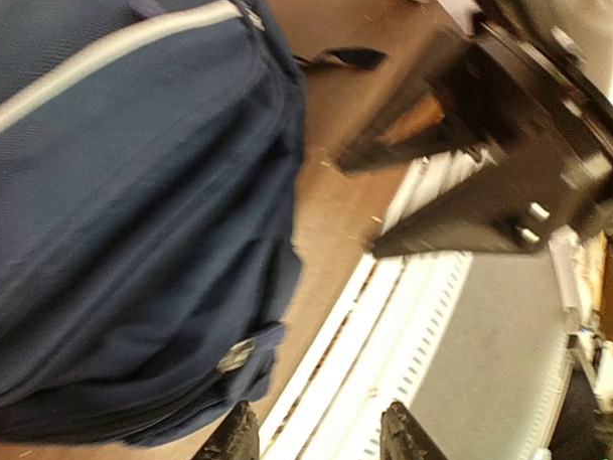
Using depth, how far is the spot at <393, 438> from the spot at <438, 211>? No need to be exact.
72mm or so.

Which one's further back, the spot at <438, 211> or the spot at <192, 100>?
It would be the spot at <192, 100>.

how much deeper in the frame is the spot at <195, 329> than the spot at <582, 131>
No need to be exact.
About 44mm.

Which one is closer up, the spot at <393, 438> or the spot at <268, 225>?
Going with the spot at <393, 438>.

please estimate depth for the spot at <58, 256>
No need to be exact.
93mm or so.

Judging from the image, how far is the spot at <195, 329> from the spot at <58, 256>? No need to be exact.
Roughly 58mm in a straight line.

